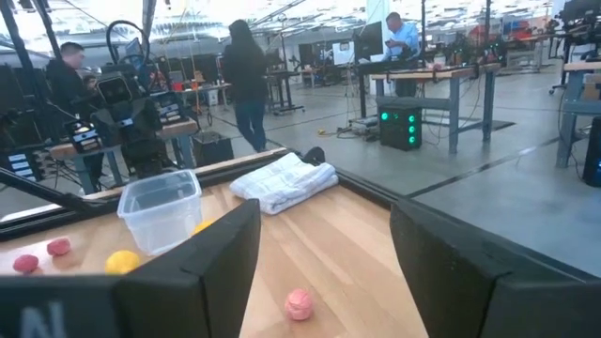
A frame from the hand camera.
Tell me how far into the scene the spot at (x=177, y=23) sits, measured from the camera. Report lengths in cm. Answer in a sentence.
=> Relative to the camera, the spot at (x=177, y=23) sits at a depth of 388 cm.
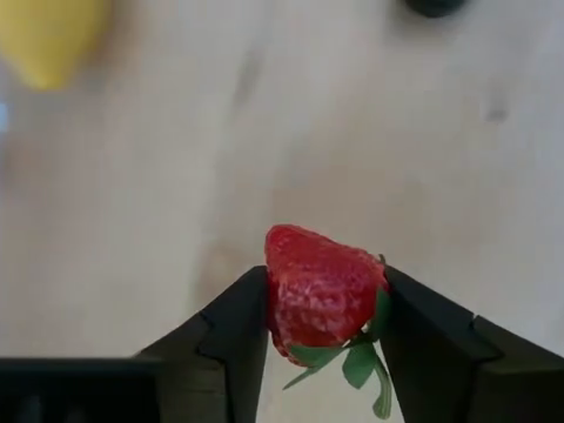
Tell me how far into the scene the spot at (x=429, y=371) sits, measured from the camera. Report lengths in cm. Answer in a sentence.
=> Relative to the camera, the spot at (x=429, y=371) sits at a depth of 6 cm.
